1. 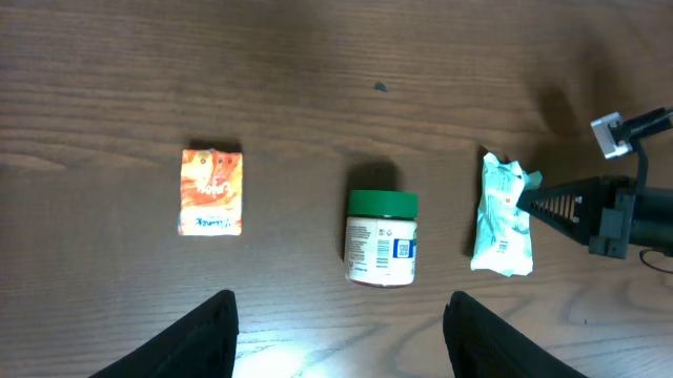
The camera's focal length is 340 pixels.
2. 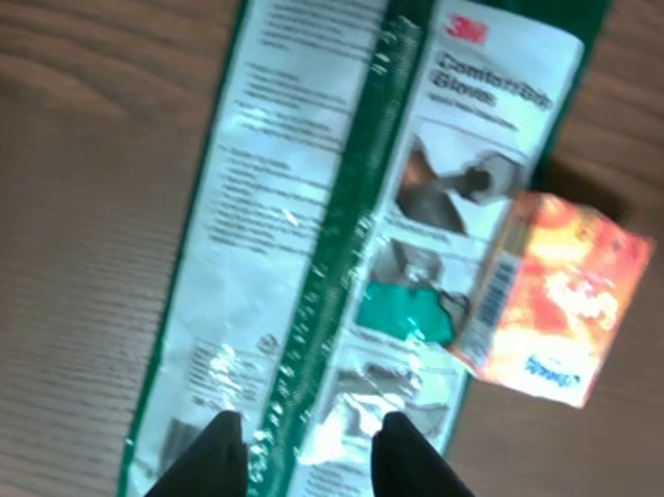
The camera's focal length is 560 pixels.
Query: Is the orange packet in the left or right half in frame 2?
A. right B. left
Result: A
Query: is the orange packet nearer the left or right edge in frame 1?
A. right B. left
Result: B
